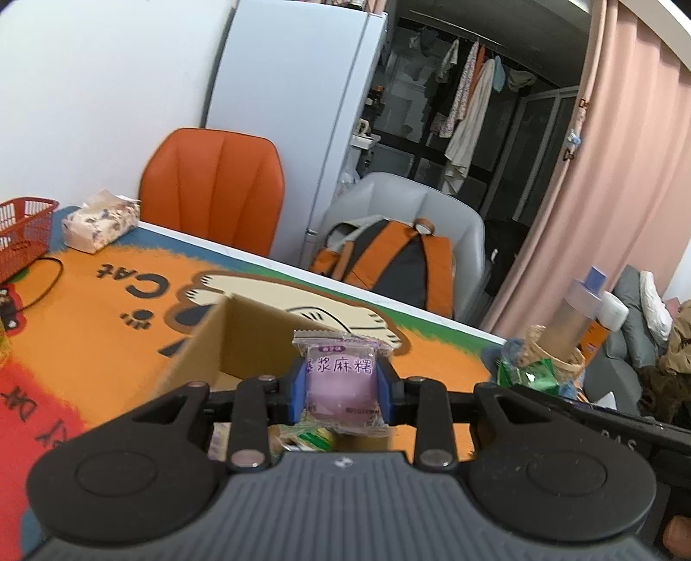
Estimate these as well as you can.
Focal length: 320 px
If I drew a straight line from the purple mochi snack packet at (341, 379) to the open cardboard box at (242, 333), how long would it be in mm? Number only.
179
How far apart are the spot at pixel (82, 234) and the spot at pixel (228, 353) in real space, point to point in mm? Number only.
364
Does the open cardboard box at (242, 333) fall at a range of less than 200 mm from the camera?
no
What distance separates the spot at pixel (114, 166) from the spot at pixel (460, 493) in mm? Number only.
990
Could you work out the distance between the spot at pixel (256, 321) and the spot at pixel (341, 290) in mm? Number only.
290
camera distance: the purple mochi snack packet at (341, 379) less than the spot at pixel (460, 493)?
no
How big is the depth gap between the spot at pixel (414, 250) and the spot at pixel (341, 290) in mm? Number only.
255
